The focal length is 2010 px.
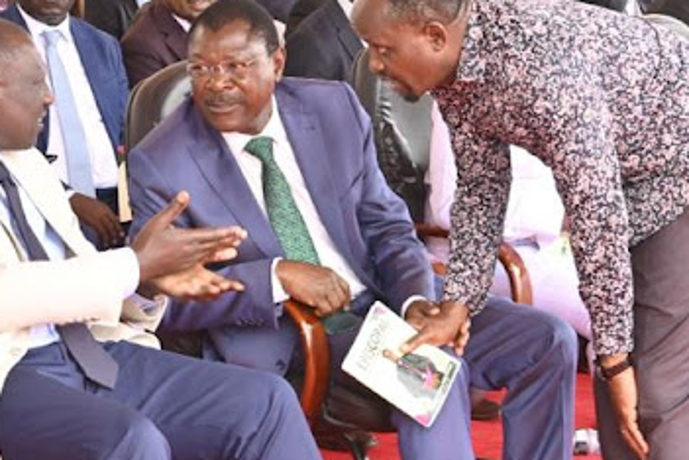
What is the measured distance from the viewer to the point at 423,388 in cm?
402

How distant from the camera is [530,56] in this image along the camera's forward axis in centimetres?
359

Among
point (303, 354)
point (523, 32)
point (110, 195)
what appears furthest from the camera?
point (110, 195)

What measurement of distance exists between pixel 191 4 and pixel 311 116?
6.05 feet

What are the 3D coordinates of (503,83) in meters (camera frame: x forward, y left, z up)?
(3.62, -0.29, 0.26)

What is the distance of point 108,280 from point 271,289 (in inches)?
28.8

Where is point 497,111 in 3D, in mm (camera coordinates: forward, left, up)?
(3680, -280, 217)

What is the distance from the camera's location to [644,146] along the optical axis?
3756 millimetres

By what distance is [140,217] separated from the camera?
437cm

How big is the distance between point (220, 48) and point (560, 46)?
39.8 inches

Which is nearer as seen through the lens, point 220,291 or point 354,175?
point 220,291

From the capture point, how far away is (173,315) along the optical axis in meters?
4.34

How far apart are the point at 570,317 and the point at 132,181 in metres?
1.32

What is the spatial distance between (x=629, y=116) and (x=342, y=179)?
0.99 m

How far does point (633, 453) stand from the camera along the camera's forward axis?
400cm

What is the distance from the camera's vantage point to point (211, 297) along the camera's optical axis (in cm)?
389

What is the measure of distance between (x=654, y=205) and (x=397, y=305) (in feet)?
2.86

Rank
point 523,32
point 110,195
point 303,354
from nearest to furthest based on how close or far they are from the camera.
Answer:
point 523,32
point 303,354
point 110,195

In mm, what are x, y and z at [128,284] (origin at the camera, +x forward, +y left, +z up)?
(3599, 388, -97)

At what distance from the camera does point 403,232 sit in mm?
4606

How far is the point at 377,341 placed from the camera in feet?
13.1

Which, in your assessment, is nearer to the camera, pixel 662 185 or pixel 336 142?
pixel 662 185

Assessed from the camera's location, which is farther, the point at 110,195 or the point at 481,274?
the point at 110,195
